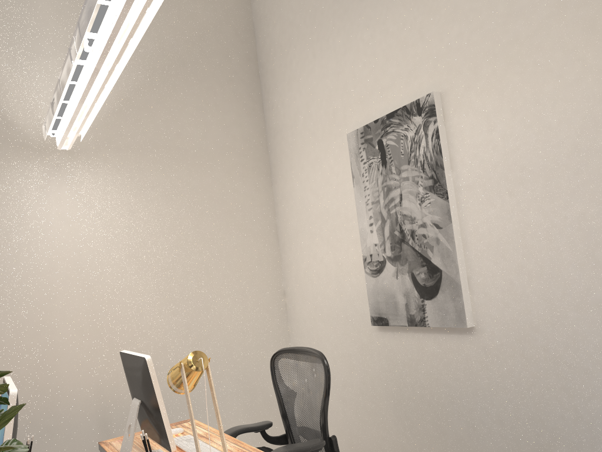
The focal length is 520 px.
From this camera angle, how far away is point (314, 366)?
9.00 feet

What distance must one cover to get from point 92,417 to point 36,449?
339 millimetres

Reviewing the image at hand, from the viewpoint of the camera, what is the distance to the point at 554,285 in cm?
218

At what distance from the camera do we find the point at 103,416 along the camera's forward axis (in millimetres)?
3289

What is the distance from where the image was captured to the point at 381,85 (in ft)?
9.88

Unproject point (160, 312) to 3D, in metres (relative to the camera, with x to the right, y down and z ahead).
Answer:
(-0.96, 0.53, 3.56)

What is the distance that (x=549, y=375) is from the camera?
7.29 feet

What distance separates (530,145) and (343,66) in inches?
57.4

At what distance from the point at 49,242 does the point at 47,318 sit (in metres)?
0.47

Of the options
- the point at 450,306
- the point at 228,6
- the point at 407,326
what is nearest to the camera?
the point at 450,306

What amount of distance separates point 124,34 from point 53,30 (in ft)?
6.60

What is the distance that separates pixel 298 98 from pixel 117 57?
6.32 feet

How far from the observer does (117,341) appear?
3.39m

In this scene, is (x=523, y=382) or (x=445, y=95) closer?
(x=523, y=382)

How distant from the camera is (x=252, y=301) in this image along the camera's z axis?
3.94m

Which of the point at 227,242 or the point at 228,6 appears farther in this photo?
the point at 228,6

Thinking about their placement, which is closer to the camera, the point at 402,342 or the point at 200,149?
the point at 402,342

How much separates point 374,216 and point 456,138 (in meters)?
0.70

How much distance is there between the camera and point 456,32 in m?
2.54

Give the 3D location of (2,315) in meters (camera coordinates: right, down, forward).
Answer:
(-1.76, 0.48, 3.07)

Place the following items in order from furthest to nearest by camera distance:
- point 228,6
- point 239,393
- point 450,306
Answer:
point 228,6, point 239,393, point 450,306

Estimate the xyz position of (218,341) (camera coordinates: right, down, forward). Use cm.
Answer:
(-59, 77, 376)

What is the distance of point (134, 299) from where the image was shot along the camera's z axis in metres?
3.49
